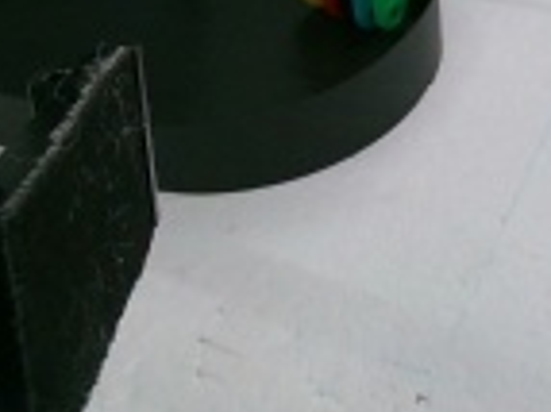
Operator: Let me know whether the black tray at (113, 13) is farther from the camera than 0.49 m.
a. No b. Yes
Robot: a
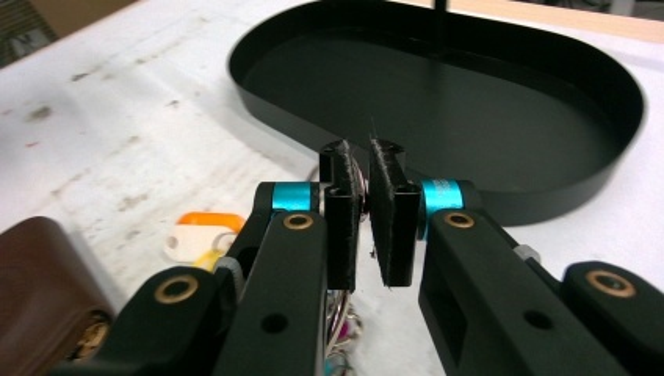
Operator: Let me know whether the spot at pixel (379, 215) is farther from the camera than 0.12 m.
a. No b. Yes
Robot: a
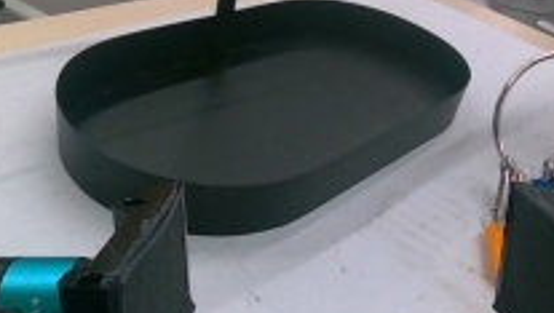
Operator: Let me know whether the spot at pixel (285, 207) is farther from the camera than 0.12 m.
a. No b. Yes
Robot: b
